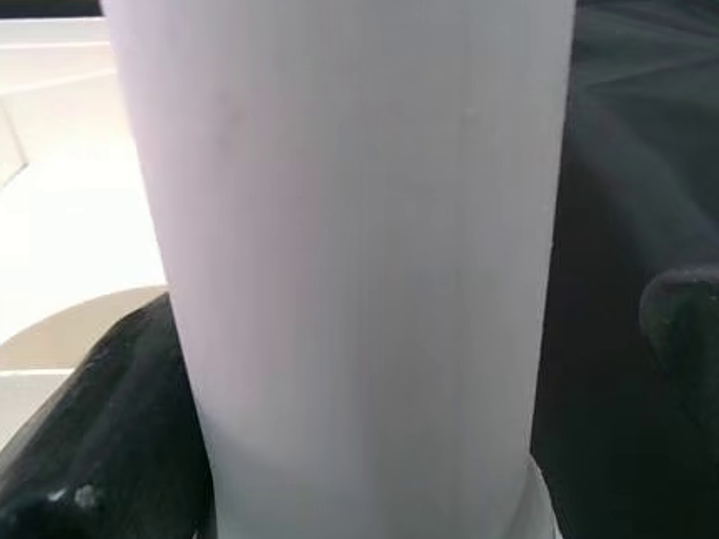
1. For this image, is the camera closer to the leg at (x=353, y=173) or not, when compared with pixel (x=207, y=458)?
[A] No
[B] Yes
B
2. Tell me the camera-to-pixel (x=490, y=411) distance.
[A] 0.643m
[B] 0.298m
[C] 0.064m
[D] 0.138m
C
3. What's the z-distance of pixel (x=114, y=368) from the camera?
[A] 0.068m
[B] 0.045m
A
